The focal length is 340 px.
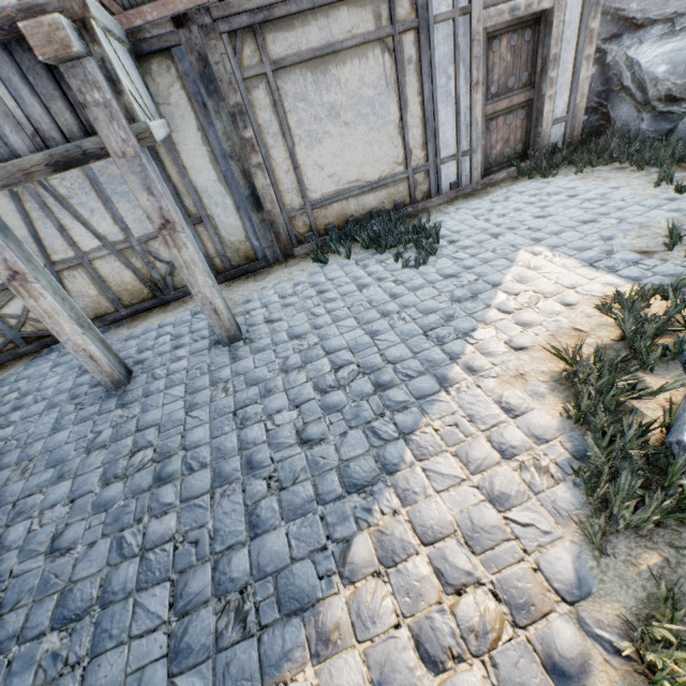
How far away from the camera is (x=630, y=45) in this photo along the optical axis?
5766 mm

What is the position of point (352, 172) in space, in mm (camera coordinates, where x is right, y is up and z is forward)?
(142, 2665, 5348)

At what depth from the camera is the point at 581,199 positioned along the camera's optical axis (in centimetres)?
492

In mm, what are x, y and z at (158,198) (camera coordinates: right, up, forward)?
(-1675, 1306, 3107)

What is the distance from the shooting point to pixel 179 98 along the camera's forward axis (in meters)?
4.21

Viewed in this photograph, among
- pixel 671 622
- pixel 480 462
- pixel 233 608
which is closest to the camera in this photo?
pixel 671 622

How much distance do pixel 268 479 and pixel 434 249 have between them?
3533mm

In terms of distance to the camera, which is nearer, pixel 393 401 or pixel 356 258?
pixel 393 401

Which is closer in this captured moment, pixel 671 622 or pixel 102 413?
pixel 671 622

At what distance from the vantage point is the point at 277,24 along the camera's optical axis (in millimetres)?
4156

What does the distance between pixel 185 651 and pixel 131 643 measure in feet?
1.20

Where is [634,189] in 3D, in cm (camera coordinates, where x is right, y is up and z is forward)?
(407, 215, 480)

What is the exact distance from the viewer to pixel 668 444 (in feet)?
6.90

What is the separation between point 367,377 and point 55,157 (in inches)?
124

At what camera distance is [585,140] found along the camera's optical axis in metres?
6.56

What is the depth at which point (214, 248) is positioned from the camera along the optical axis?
5.28m

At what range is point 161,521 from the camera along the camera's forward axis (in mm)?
2527

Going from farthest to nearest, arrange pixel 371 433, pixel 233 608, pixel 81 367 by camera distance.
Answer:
pixel 81 367, pixel 371 433, pixel 233 608

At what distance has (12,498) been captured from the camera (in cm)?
304

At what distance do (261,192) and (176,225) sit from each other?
218 cm

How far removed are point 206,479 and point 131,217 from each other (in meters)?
3.91

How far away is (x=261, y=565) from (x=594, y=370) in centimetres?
254

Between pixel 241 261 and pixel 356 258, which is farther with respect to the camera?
pixel 241 261
